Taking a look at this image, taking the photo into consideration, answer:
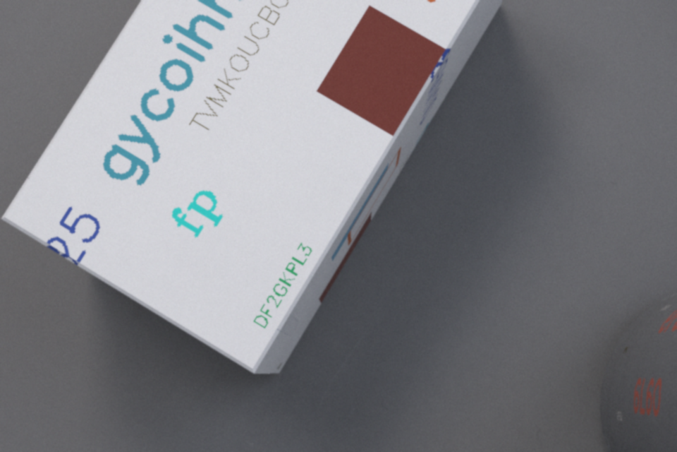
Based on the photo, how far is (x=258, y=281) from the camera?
0.822 ft

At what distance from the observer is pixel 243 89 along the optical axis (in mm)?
257

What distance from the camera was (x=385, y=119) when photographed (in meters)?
0.255

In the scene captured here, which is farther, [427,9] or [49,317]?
[49,317]

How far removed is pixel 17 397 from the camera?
1.080 ft

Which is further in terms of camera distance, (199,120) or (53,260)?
(53,260)

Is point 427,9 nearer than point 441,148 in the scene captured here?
Yes

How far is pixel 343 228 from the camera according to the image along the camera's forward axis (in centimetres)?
25.8

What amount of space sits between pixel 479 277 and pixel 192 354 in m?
0.088

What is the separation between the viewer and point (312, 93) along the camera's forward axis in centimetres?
25.6

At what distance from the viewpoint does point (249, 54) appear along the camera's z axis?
258 mm

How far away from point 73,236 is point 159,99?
0.037 meters

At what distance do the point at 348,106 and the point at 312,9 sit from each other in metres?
0.024

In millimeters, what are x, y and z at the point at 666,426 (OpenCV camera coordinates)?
(74, 45, 252)

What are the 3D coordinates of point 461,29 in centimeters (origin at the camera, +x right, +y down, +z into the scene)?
(2.9, -4.6, 25.8)

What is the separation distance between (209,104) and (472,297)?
11.4 cm

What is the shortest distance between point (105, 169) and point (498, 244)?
5.09 inches

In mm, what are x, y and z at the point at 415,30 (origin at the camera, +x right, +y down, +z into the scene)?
(18, -45, 258)

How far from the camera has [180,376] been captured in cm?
32.9

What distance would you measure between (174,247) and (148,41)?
49 mm

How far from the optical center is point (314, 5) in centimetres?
25.9
